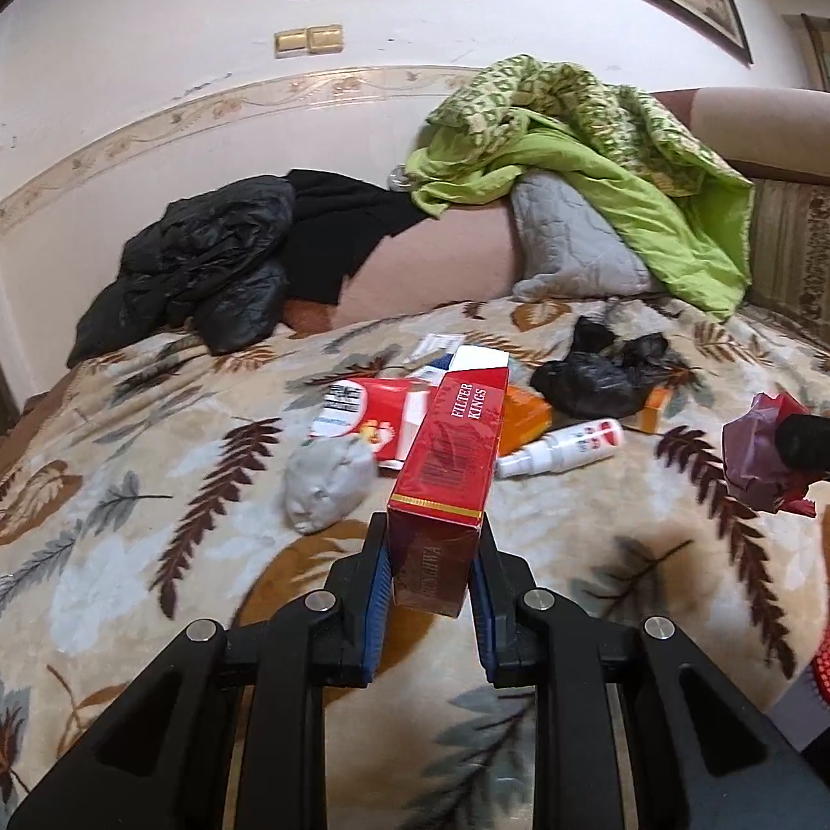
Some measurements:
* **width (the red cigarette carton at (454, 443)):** 2.3 cm
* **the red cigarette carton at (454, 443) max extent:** 8.1 cm
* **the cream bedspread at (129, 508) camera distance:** 25.3 cm
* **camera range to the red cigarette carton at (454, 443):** 11.1 cm
